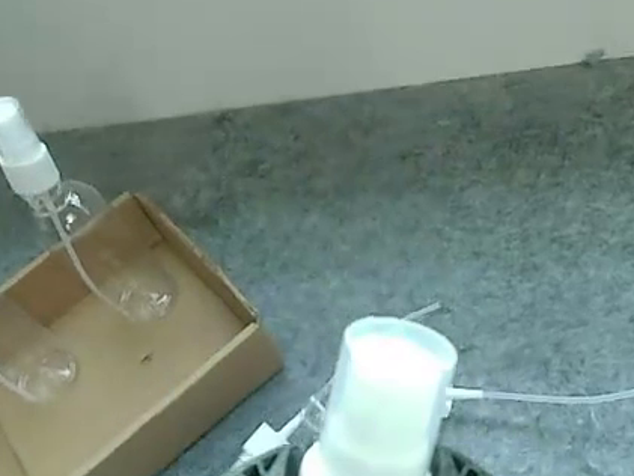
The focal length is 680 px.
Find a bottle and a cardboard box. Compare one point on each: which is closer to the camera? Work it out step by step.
Bottle: pixel (136, 286), depth ≈ 41.3 cm
Cardboard box: pixel (59, 463), depth ≈ 37.5 cm
Compare the depths: 37.5 < 41.3
Closer to the camera: cardboard box
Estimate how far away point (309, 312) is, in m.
0.39
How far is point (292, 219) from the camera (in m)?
0.43
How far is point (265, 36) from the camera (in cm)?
45.4
